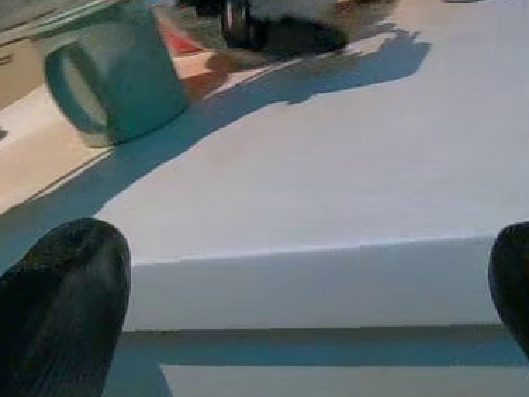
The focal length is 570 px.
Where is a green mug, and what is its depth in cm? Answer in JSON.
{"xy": [111, 79], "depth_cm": 34.9}
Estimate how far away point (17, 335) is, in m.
0.064
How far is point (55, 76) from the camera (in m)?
0.344
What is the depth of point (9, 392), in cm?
5.9
